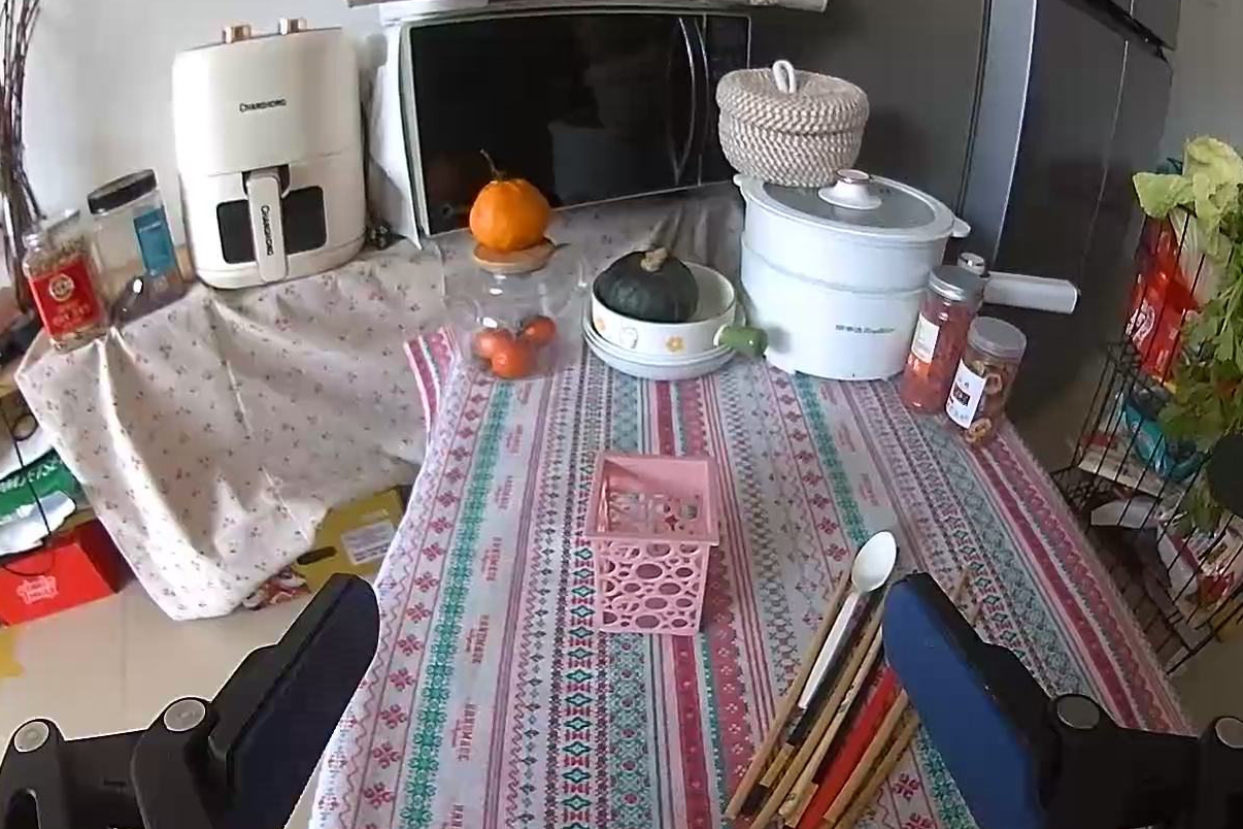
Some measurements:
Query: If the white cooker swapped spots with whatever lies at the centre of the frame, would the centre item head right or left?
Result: right
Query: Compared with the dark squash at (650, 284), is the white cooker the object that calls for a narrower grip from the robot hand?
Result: no
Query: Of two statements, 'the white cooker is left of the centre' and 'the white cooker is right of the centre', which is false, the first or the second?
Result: the first
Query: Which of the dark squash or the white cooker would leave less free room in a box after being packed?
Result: the white cooker
